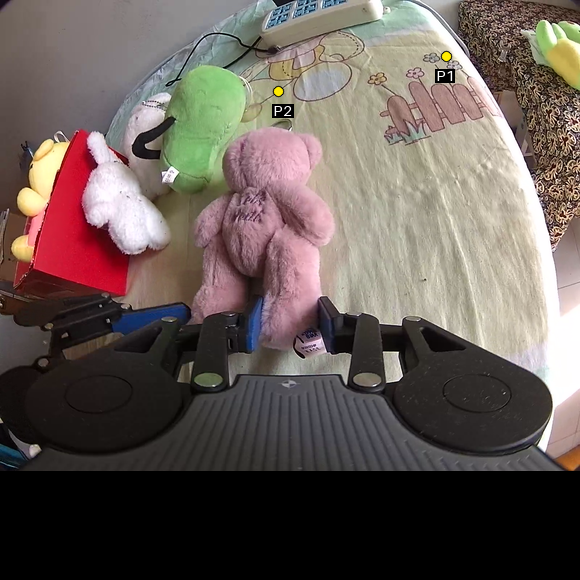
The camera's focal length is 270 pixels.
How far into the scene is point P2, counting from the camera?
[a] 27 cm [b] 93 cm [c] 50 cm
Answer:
[a]
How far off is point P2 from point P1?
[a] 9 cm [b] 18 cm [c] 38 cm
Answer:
[b]
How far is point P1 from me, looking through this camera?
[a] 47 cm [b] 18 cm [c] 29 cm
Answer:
[b]
